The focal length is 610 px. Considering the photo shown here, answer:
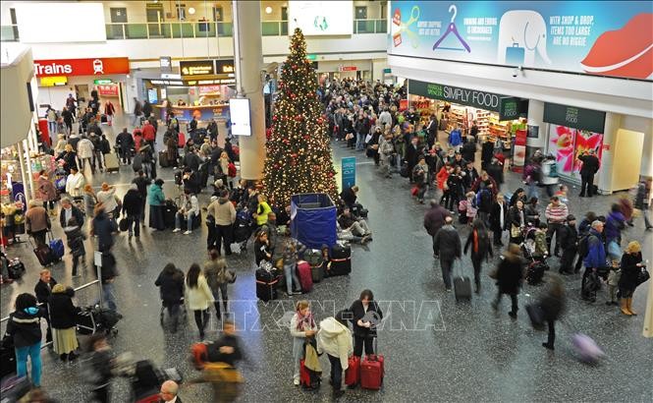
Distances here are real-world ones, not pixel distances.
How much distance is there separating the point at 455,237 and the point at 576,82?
8209 millimetres

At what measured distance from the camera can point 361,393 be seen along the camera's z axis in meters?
7.70

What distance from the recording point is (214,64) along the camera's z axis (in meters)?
22.6

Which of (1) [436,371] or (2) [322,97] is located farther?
(2) [322,97]

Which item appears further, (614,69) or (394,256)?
(614,69)

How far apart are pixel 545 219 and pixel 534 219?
253cm

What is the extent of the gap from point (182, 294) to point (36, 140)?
13.3 m

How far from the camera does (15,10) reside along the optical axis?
83.4ft

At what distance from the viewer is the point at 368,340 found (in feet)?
26.1

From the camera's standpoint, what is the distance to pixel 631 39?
46.5ft

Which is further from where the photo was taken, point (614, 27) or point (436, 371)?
point (614, 27)

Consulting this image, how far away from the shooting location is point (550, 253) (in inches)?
478

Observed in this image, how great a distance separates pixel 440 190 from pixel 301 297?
7.75 m

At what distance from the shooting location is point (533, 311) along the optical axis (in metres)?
8.81

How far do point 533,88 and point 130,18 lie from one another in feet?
74.0

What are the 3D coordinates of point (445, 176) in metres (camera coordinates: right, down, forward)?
(3.03, -0.64, 15.52)

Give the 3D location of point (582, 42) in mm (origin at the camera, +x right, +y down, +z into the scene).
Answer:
(6615, -4093, 15695)

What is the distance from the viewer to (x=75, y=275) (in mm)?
11492

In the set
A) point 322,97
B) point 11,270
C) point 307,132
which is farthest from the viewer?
point 322,97

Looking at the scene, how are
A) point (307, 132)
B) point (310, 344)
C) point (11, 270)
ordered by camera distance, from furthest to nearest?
point (307, 132), point (11, 270), point (310, 344)

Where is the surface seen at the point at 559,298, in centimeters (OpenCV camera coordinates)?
(315, 131, 824)

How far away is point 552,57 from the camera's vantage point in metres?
16.9

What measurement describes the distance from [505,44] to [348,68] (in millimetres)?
18568
